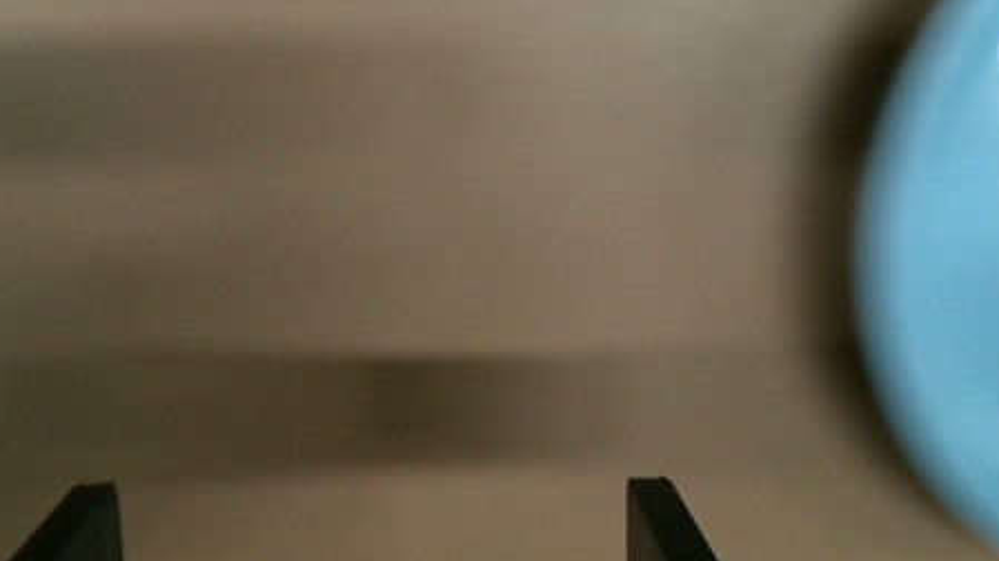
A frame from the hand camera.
Q: How much farther forward along the gripper's axis is the blue plate @ column 997, row 223 than the fingertips?
(A) 5.5cm
(B) 2.9cm
A: (A)
Q: Lateral shift needed to align the end effector with the blue plate @ column 997, row 223?
(A) right: 15.4cm
(B) left: 15.4cm
A: (A)
Q: which way in the cam pic up or down so the jaws face the blue plate @ column 997, row 223
(A) down
(B) up
A: (B)
